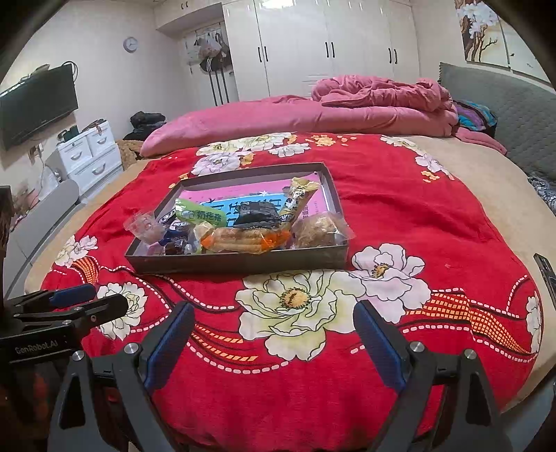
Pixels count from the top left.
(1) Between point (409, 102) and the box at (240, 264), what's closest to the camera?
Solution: box at (240, 264)
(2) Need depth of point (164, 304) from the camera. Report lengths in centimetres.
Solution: 22.4
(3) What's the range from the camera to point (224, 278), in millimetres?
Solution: 247
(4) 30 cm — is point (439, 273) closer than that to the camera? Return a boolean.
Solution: true
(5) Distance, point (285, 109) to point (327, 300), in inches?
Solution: 29.1
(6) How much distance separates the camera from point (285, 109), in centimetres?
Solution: 68.5
